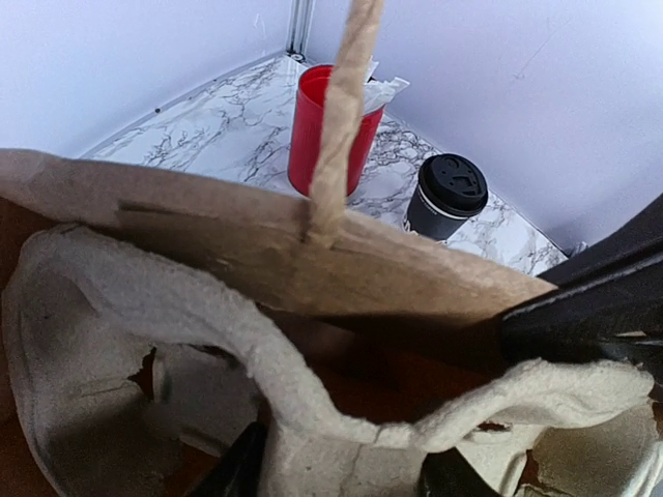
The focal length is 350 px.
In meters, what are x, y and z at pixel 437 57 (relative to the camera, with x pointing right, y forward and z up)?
(0.172, 0.521, 0.342)

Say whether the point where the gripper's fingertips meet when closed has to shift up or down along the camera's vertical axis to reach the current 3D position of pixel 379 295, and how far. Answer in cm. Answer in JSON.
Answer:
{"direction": "up", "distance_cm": 4.4}

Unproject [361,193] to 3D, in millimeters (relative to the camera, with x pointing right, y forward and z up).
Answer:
(33, 497, 90)

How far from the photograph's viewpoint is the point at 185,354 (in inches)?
4.10

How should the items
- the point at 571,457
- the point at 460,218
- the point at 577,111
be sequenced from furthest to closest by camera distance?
1. the point at 577,111
2. the point at 460,218
3. the point at 571,457

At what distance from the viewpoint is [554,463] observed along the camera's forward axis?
9.7cm

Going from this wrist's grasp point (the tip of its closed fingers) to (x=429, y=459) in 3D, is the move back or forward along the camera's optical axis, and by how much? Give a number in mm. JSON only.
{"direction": "back", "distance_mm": 20}

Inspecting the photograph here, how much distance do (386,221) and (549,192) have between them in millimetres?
315

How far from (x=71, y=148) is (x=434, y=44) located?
0.63 meters

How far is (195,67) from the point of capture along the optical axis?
1.769ft

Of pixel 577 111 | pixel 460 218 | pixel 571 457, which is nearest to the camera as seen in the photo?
pixel 571 457

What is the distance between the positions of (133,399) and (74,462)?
1.33 inches

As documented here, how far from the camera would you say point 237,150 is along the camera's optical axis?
1.628 ft

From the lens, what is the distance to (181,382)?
0.10m

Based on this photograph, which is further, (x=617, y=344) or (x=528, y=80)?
(x=528, y=80)

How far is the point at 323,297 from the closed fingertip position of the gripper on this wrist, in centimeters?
4.5

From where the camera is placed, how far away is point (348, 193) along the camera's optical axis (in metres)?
0.48

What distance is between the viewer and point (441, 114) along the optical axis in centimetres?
58.8

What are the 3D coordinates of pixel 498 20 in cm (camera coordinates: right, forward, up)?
(24.5, 41.1, 35.8)

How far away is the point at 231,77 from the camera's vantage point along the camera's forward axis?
584 millimetres

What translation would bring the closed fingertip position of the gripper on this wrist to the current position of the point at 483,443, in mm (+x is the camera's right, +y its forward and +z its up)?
(51, 13, -15)

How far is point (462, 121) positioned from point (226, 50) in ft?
1.51

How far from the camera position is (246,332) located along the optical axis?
0.06 m

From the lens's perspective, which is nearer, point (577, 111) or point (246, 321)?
point (246, 321)

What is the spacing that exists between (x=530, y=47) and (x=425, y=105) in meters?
0.23

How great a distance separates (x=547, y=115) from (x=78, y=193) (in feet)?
1.94

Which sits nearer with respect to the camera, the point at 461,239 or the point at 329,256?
the point at 329,256
